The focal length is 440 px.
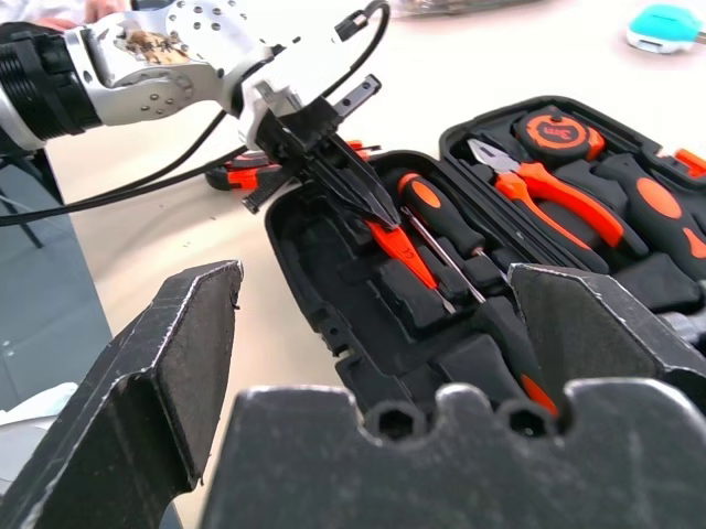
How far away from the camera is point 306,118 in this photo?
0.259 m

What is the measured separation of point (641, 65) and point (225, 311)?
0.543m

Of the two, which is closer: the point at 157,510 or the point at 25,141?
the point at 157,510

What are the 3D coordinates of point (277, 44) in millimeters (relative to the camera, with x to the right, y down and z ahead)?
(-45, -135, 273)

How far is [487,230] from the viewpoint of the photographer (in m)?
0.288

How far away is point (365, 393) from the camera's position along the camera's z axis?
22.1 centimetres

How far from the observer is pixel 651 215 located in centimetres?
28.2

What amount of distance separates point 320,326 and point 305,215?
105 millimetres

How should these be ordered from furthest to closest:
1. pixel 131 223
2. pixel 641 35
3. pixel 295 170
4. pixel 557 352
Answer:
pixel 641 35 → pixel 131 223 → pixel 295 170 → pixel 557 352

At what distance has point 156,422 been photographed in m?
0.062

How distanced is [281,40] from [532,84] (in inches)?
11.56

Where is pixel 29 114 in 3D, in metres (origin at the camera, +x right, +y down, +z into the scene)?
(-0.191, -0.088, 0.261)

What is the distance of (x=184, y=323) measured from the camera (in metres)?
0.068

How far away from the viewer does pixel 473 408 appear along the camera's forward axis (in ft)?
0.167

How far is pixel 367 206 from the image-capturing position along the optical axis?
0.287 m

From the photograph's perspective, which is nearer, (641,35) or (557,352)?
(557,352)

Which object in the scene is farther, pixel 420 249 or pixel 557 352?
pixel 420 249

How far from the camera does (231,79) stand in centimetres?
27.7

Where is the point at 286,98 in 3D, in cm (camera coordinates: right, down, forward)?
(-3.4, -8.7, 23.5)

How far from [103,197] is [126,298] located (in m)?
0.108

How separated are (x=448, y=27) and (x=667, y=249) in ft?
1.325

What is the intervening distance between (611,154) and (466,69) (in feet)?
0.660

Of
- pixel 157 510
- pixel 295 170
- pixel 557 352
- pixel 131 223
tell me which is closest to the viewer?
pixel 157 510
